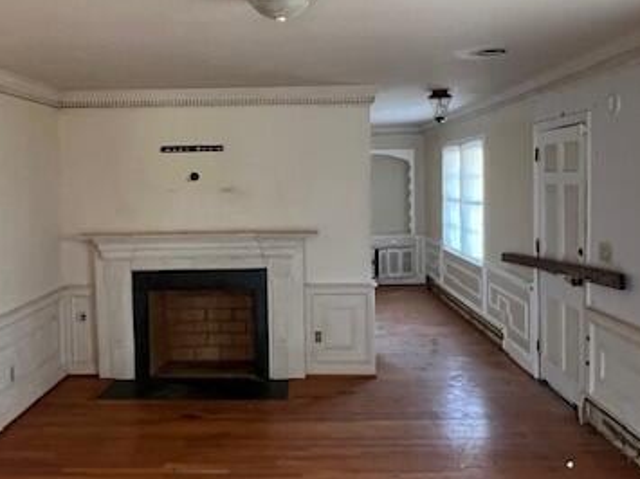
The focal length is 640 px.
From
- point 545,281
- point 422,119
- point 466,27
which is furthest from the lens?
point 422,119

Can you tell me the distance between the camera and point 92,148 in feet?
16.9

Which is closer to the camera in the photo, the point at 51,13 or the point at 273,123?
the point at 51,13

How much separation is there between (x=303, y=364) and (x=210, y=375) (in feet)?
2.57

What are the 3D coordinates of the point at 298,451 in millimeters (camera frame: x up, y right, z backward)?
(-1248, -135, -3857)

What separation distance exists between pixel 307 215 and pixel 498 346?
2.31 metres

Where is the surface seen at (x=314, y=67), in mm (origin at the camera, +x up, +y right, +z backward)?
(1160, -41, -4256)

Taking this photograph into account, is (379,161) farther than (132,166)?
Yes

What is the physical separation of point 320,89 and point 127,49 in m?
1.93

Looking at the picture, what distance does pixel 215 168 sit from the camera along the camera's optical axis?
522 centimetres

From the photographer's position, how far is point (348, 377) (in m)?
5.30

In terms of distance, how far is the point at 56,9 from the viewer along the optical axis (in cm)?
266

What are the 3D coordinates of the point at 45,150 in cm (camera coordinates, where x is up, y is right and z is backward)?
(70, -215, -488)

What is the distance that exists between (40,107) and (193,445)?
278cm

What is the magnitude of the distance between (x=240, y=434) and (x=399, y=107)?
393cm

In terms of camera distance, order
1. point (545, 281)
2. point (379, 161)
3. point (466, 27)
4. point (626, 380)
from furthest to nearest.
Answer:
point (379, 161), point (545, 281), point (626, 380), point (466, 27)

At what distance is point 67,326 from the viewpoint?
5.23 metres

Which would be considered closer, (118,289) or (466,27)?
(466,27)

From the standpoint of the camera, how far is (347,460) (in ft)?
12.2

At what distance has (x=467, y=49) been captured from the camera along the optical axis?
376cm

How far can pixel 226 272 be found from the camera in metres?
5.18

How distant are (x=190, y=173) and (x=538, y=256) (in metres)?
2.85

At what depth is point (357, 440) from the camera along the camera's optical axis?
157 inches
